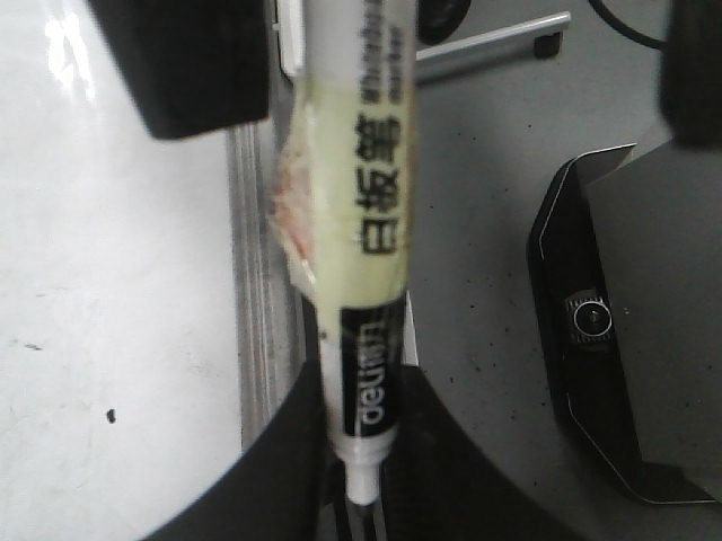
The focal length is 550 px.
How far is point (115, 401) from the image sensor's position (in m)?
0.15

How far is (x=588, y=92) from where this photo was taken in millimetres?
1029

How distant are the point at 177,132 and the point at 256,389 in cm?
9.3

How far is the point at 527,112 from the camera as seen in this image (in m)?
1.05

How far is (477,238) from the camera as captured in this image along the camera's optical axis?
1.02 m

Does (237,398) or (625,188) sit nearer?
(237,398)

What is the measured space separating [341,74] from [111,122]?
131 mm

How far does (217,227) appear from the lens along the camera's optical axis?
7.16 inches

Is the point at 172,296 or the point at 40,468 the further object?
the point at 172,296

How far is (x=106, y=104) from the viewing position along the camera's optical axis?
0.571ft

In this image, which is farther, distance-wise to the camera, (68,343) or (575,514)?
(575,514)

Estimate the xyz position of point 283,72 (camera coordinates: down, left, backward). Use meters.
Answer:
(-0.067, 0.030, -0.213)

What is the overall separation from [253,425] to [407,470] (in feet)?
0.31

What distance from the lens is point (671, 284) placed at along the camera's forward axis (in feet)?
2.03

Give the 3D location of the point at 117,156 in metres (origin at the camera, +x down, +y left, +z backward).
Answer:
(-0.028, 0.074, -0.171)

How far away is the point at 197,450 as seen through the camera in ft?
0.53

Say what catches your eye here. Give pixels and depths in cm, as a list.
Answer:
- whiteboard marker [363,225]: 7.6 cm

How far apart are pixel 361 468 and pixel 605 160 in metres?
0.90
